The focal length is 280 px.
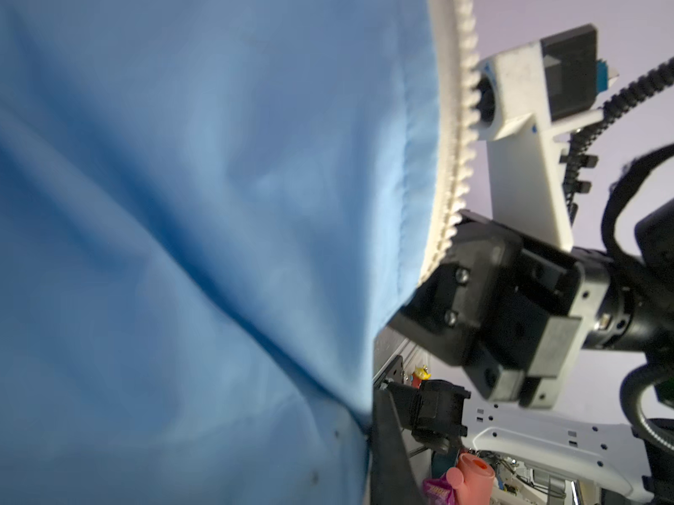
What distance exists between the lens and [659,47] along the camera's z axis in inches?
17.94

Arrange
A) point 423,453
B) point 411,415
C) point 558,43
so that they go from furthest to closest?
point 423,453, point 411,415, point 558,43

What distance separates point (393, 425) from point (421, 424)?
0.38m

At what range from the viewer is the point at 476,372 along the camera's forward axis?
0.351 feet

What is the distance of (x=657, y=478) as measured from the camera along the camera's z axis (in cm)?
26.0

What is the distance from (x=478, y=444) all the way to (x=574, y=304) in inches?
13.89

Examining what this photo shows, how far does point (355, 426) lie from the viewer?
0.08 metres

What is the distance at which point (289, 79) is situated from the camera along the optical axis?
0.162 ft

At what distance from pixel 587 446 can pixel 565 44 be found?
386 millimetres

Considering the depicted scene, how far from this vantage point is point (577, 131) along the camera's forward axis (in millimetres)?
112

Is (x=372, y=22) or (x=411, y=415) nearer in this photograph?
(x=372, y=22)

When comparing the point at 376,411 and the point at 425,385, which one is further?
the point at 425,385

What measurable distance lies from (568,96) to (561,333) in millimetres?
85

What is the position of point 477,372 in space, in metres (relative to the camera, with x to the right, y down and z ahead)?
(0.055, 0.043, 0.106)

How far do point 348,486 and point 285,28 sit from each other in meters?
0.10

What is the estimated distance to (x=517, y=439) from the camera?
1.078ft

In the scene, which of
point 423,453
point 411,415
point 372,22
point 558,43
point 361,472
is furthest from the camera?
point 423,453

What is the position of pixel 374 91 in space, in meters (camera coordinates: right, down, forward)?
(0.007, -0.026, 0.048)

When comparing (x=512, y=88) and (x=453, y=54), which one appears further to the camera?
(x=512, y=88)

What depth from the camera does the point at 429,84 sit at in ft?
0.16

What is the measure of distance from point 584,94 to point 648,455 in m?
0.38

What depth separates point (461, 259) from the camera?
4.05 inches

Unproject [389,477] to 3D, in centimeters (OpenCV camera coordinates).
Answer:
(1.2, 4.8, 6.4)
